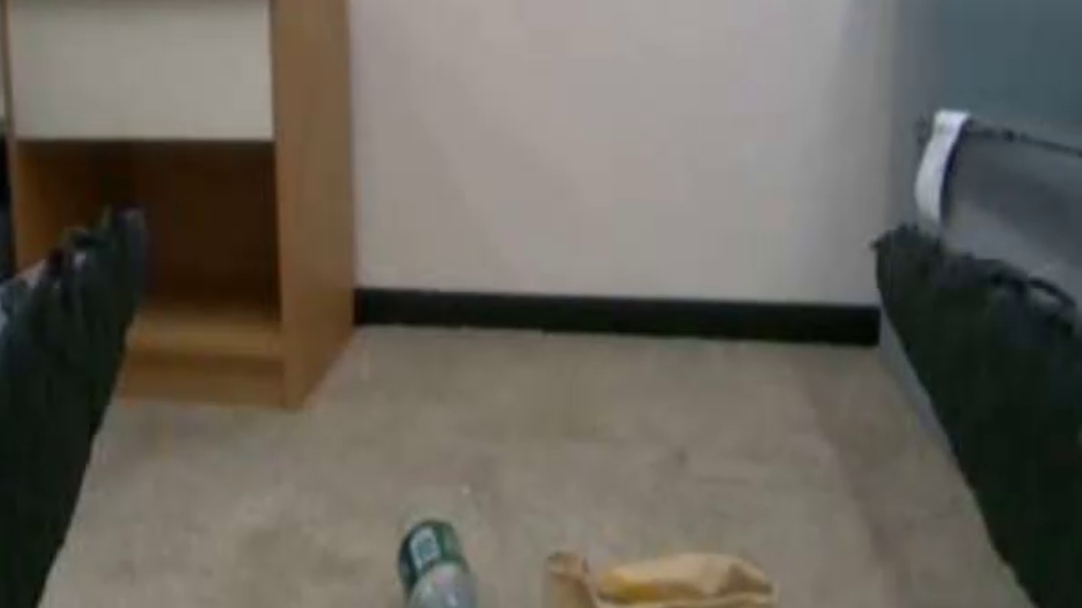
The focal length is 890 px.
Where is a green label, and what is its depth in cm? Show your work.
Pixel: (433, 543)
Edges: (399, 564), (459, 537)
Span in pixels = √((459 - 399)² + (564 - 537)²) = 66 px
Real span ≈ 5.5 cm
Depth = focal length × real span / span in pixels = 890 × 5.5 / 66 = 74.2 cm
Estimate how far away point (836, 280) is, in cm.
137.0
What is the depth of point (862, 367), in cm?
129.4
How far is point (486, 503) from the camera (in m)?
0.99
